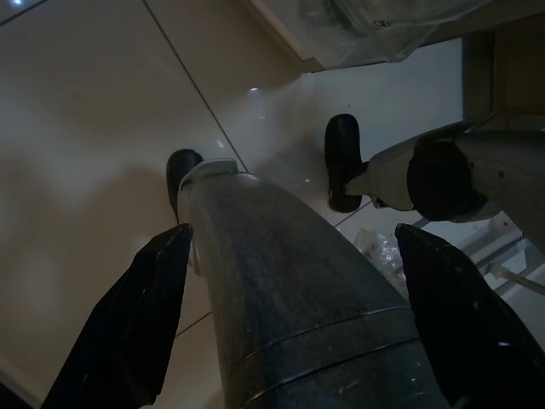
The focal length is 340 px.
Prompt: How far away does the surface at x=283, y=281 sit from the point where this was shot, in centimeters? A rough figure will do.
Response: 12 centimeters

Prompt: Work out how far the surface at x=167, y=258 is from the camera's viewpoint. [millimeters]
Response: 94 millimeters

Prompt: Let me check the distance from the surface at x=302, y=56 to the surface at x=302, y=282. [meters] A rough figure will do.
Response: 0.55 meters

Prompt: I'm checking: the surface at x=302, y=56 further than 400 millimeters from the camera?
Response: Yes

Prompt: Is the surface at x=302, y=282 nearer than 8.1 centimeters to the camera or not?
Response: No

